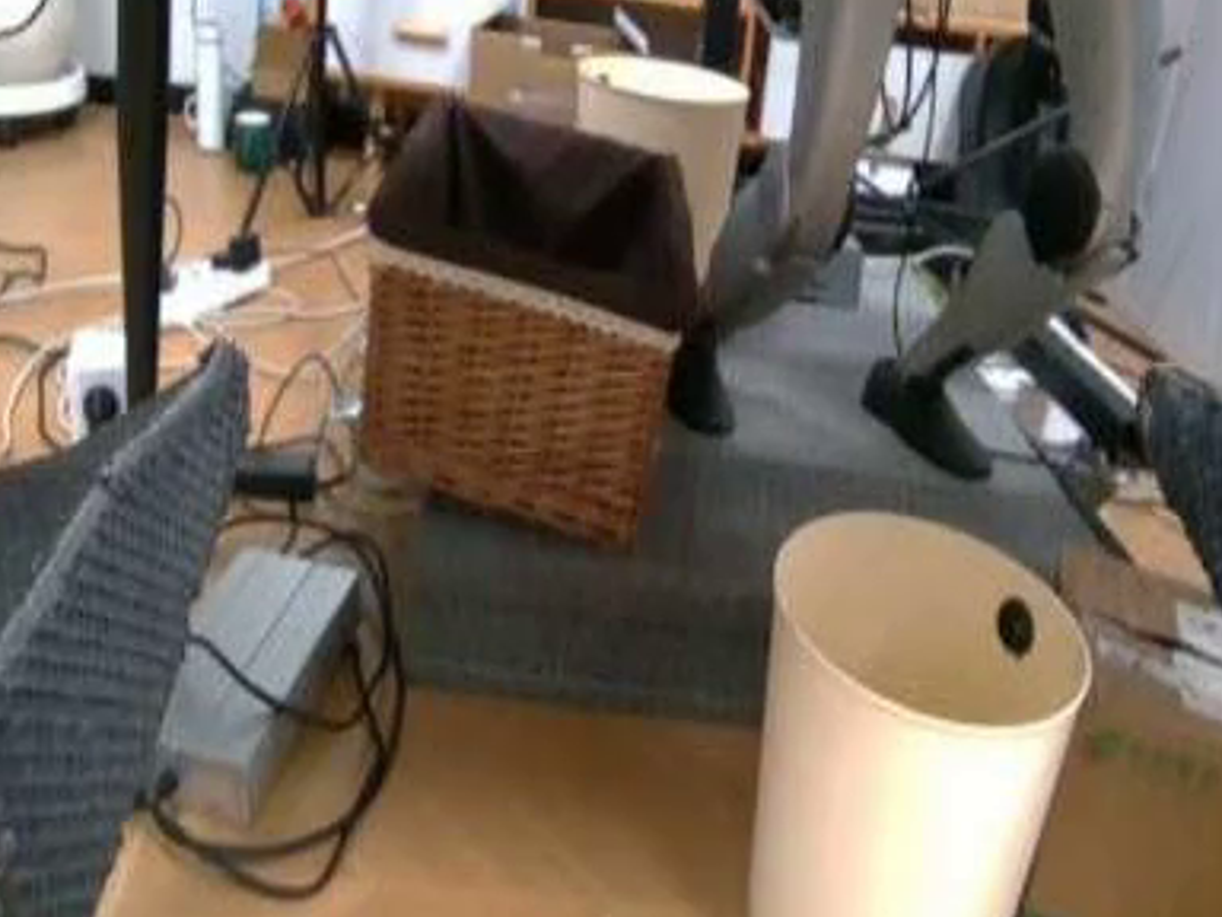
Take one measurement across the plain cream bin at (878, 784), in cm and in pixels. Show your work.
True size ~ 19.7 cm
Endpoints: (761, 775), (1047, 798)
Size in pixels = sqrt((1047 - 761)**2 + (798 - 775)**2) = 287 px
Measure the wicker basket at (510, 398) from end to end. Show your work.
True size ~ 28.8 cm
Endpoints: (371, 358), (655, 441)
Size in pixels = sqrt((655 - 371)**2 + (441 - 358)**2) = 296 px
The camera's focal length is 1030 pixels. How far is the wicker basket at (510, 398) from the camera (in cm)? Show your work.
Distance from the camera = focal length * true size / size in pixels = 1030 * 28.8 / 296 = 100.2 cm
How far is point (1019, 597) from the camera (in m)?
0.812
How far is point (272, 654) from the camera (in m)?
0.977
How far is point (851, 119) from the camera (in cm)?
104.9
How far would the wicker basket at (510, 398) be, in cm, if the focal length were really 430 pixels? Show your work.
Distance from the camera = focal length * true size / size in pixels = 430 * 28.8 / 296 = 41.8 cm
